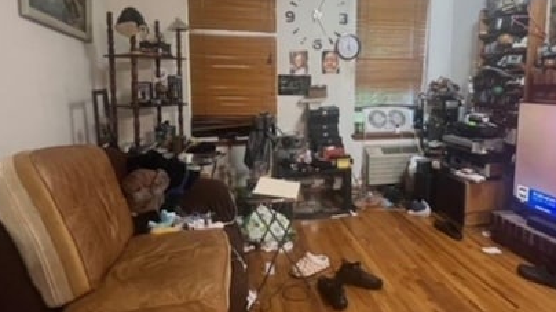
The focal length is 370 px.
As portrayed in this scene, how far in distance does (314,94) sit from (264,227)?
1.58 meters

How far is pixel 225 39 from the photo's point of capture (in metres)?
3.73

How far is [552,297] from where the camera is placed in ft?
7.19

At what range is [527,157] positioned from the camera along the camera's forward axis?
8.82 feet

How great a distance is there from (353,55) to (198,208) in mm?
2445

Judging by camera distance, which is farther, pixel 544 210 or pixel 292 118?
pixel 292 118

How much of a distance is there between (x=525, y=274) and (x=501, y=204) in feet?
3.12

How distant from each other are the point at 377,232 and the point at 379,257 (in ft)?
1.51

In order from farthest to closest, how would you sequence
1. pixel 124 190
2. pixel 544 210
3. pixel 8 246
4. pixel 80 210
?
pixel 544 210 → pixel 124 190 → pixel 80 210 → pixel 8 246

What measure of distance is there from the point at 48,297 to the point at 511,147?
10.8ft

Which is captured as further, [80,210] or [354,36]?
[354,36]

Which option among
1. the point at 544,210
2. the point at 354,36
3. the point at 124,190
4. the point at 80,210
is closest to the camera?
the point at 80,210

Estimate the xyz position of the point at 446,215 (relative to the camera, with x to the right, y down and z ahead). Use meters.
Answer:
(1.56, 0.54, 3.39)

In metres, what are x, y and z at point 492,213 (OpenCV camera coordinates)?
(1.80, 0.48, 3.06)

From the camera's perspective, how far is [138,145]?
2.99 meters

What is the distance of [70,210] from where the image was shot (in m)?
1.48

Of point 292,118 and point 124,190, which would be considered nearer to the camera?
point 124,190

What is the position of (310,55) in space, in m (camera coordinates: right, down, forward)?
(0.35, -1.08, 3.88)

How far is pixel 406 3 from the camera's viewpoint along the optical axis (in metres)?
3.97

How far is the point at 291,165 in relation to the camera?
3.60 m

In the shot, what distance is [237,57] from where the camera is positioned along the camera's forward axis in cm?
378

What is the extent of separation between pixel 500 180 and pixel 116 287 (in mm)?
3058

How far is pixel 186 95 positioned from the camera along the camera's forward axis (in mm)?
3784
